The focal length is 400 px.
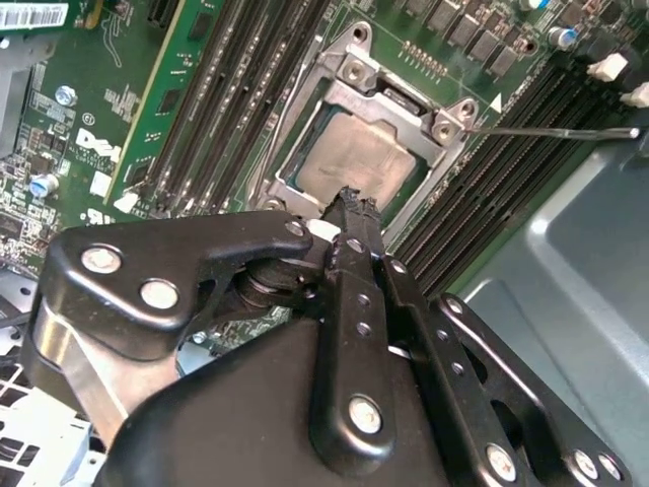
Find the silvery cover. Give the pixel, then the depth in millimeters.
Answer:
[393,97], 165 millimeters

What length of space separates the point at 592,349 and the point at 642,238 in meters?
0.047

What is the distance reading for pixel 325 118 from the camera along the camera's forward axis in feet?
0.557

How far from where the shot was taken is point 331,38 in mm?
157

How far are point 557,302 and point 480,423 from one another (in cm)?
12.0

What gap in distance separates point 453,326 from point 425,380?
32mm

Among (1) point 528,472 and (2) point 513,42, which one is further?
(2) point 513,42

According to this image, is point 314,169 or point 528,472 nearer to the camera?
point 528,472

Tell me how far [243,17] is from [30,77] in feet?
0.302

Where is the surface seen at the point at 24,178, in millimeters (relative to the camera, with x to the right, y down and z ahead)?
(-139, -30, 185)

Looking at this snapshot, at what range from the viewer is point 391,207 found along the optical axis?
0.194 meters

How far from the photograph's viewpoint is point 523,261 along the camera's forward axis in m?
0.194

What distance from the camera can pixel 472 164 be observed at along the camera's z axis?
185 mm

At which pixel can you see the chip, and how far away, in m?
(354, 156), 0.175 m

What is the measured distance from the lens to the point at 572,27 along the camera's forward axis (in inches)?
6.12

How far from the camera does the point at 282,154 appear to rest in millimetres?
180

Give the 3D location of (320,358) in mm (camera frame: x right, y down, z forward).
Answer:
(0, 22, 75)

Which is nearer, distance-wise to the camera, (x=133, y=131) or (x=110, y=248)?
(x=110, y=248)

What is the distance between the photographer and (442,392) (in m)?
0.076
